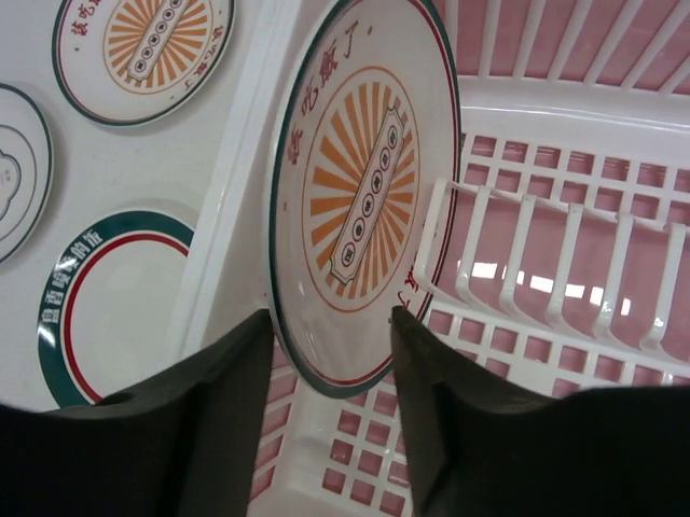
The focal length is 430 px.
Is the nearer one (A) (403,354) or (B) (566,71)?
(A) (403,354)

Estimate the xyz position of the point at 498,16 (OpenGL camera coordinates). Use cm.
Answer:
(7.5, 12.2, -20.9)

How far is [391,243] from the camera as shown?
8.71 inches

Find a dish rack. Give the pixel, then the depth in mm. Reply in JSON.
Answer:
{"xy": [561, 268], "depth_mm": 254}

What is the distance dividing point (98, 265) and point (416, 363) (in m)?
0.340

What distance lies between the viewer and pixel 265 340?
134mm

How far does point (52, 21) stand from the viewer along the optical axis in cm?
40.0

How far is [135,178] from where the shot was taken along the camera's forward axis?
35.8cm

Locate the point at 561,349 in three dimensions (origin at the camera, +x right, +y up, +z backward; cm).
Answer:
(12.7, -5.2, -25.0)

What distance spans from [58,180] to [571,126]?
1.359ft

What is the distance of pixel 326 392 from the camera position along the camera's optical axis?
0.536 ft

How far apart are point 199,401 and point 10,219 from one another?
1.388 feet

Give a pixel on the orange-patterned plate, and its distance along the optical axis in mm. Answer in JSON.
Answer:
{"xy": [360, 194], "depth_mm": 188}

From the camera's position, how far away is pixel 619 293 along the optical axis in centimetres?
24.6

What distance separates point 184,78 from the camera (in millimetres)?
349

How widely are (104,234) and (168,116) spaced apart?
11.1 centimetres

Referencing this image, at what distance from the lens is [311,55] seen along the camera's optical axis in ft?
0.424

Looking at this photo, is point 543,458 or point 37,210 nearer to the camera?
point 543,458

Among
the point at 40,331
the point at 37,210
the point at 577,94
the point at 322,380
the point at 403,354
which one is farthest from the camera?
the point at 37,210
